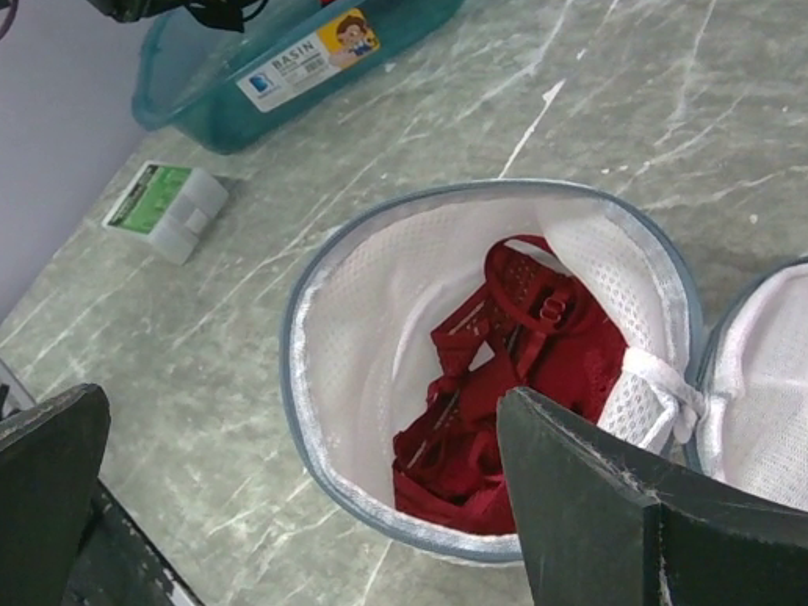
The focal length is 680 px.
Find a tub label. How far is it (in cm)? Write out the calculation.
Position in the image: (332, 50)
Edges: (251, 99), (369, 25)
Apparent span = sqrt((369 - 251)^2 + (99 - 25)^2) = 139 px
Actual span ≈ 12.3 cm
Distance from the camera = focal length * actual span / apparent span = 680 * 12.3 / 139 = 60.2 cm
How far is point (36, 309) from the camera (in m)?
0.750
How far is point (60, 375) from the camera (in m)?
0.652
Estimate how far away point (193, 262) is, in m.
0.623
